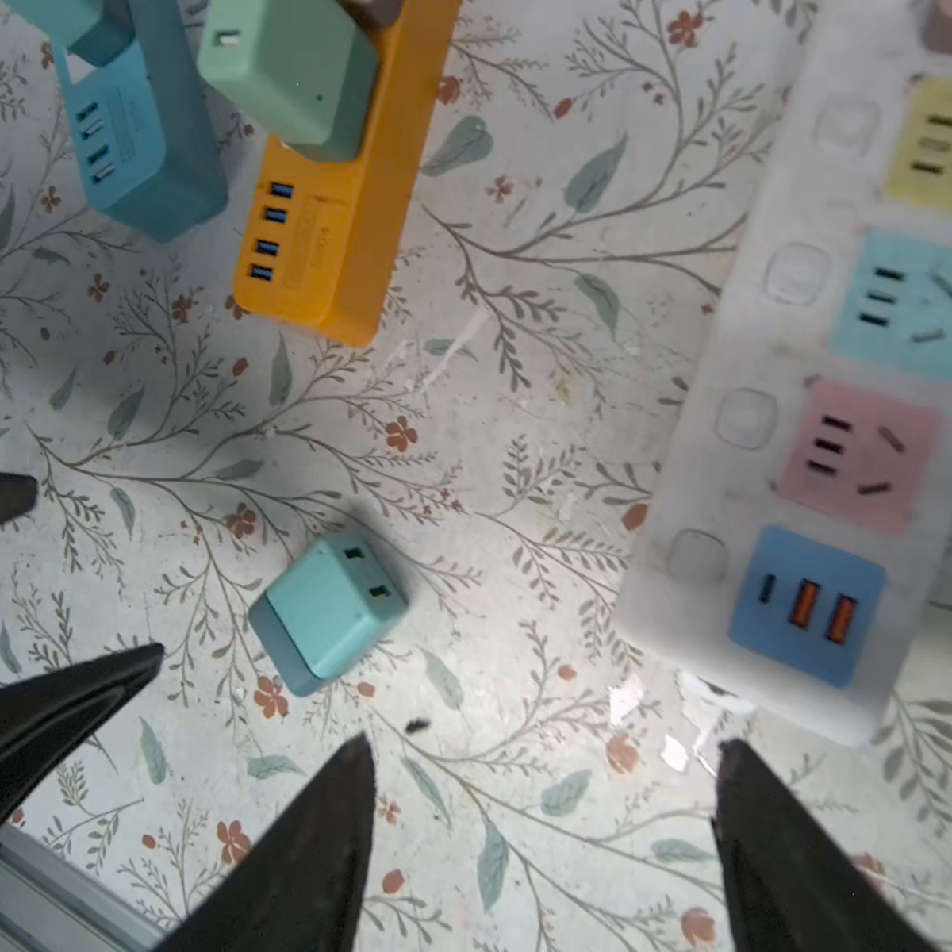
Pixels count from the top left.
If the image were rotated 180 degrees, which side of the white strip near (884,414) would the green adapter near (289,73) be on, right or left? right
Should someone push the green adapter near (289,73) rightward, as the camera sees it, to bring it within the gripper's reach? yes
